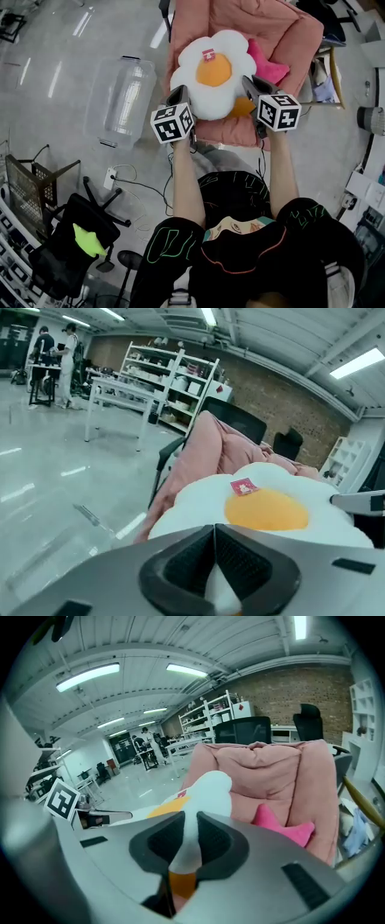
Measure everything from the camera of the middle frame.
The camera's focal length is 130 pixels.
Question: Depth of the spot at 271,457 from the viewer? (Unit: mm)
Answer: About 482 mm.

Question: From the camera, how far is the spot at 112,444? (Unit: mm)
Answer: 1716 mm from the camera.

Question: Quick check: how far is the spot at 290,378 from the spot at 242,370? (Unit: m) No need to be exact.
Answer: Straight line: 1.19 m.

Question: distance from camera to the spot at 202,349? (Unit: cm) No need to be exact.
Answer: About 299 cm.

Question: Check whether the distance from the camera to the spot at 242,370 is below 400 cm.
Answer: Yes.

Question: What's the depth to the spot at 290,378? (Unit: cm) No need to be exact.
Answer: 224 cm, roughly.

